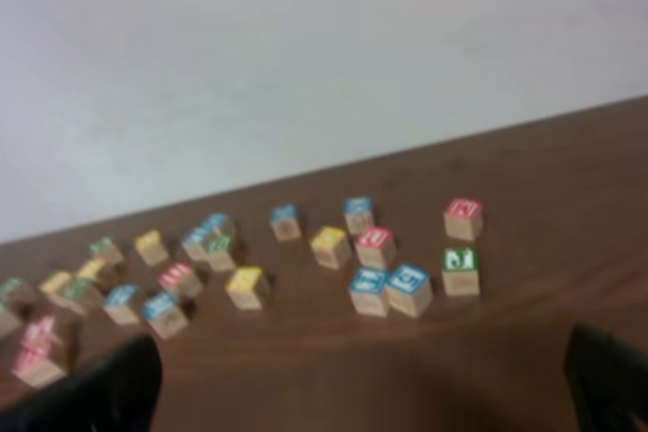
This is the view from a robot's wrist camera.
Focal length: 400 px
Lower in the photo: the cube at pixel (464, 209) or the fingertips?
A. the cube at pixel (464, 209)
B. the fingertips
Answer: B.
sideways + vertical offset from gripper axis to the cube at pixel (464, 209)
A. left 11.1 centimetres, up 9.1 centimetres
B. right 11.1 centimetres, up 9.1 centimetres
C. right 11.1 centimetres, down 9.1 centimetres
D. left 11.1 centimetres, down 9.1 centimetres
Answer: C.
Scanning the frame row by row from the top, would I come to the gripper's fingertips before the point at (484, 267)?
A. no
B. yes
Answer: A.
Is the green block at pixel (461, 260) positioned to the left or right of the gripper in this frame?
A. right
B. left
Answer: A.
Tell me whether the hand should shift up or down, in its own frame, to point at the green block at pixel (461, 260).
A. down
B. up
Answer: A.
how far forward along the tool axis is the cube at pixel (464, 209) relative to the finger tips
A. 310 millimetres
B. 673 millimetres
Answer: A.
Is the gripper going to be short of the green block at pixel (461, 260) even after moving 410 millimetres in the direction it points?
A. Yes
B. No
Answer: B.
